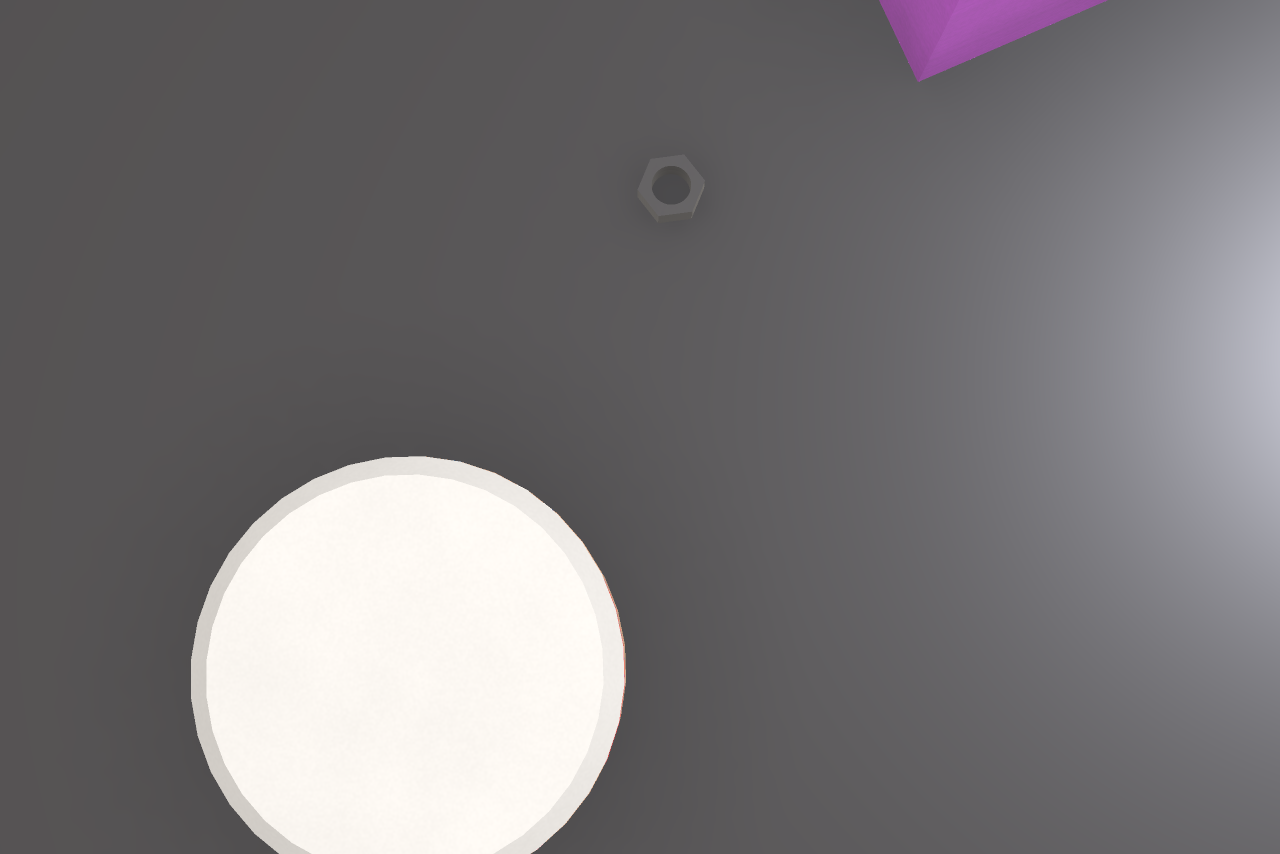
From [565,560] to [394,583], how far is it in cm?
3.4

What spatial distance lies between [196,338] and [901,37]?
0.553 feet

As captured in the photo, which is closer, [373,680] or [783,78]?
[373,680]

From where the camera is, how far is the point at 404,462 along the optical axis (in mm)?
339

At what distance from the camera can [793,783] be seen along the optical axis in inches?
14.29

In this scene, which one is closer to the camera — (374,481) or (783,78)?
(374,481)

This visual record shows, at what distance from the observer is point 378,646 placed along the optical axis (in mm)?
332

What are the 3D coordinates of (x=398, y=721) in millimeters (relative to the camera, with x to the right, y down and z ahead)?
(-47, 57, 330)

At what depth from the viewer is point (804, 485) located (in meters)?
0.370

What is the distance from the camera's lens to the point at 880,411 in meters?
0.372

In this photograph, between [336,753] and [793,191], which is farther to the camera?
[793,191]

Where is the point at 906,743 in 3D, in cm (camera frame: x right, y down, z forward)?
(5.7, 6.7, 36.4)

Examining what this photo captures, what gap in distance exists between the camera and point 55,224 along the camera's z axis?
37.7 cm

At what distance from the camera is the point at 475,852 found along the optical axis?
32.7cm

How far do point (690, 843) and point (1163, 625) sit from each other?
0.365 ft

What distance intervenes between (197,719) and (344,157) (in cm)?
12.7

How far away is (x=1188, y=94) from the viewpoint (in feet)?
1.249
